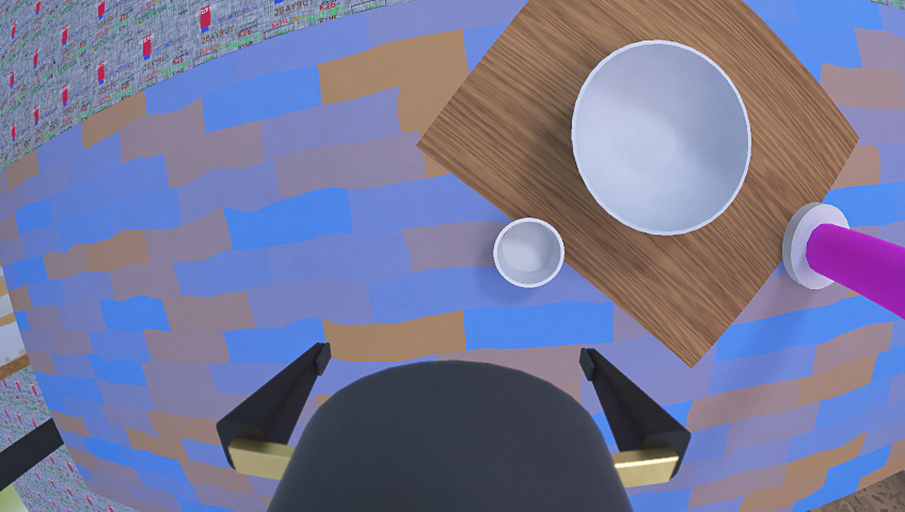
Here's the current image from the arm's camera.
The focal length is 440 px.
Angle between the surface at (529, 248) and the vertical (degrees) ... 90
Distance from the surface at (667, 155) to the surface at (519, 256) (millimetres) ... 168
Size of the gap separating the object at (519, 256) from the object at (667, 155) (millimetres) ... 46
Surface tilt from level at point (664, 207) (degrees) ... 56
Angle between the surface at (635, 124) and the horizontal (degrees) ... 0
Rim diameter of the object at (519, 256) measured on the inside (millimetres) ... 55
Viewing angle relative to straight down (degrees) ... 15
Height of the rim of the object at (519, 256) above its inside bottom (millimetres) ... 28
